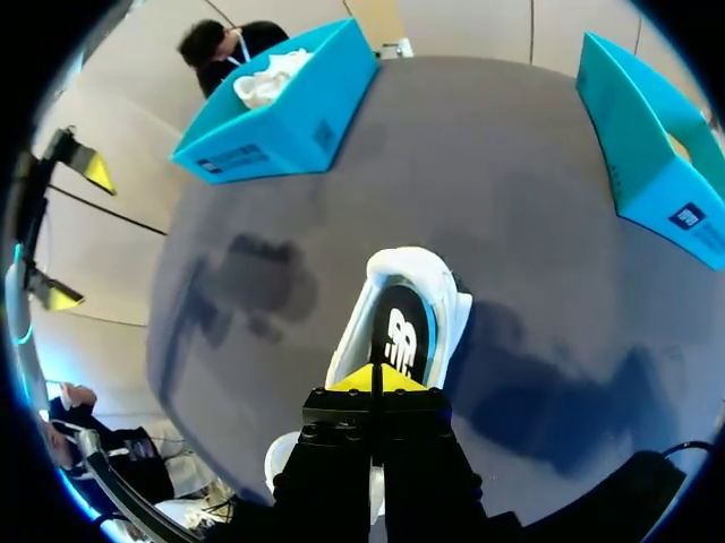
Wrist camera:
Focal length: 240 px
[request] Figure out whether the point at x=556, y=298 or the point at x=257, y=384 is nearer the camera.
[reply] the point at x=556, y=298
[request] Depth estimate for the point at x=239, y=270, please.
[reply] roughly 0.340 metres
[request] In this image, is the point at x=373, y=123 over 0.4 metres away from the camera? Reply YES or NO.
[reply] NO
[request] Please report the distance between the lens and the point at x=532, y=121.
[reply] roughly 0.234 metres
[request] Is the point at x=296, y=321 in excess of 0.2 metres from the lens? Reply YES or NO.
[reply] YES
